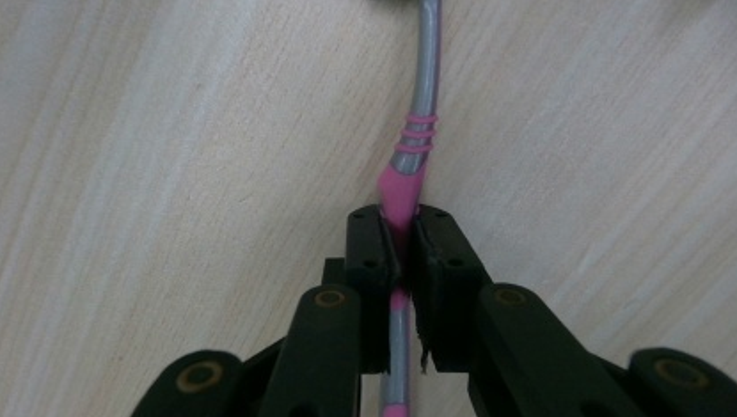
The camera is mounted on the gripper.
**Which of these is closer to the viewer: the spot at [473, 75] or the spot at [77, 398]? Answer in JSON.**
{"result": "spot at [473, 75]"}

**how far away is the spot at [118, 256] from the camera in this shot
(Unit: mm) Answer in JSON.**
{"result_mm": 109}

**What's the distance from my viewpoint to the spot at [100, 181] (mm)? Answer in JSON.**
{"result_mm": 103}

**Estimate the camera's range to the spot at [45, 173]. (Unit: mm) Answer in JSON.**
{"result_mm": 102}

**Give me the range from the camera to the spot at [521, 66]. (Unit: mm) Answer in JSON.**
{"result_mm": 96}

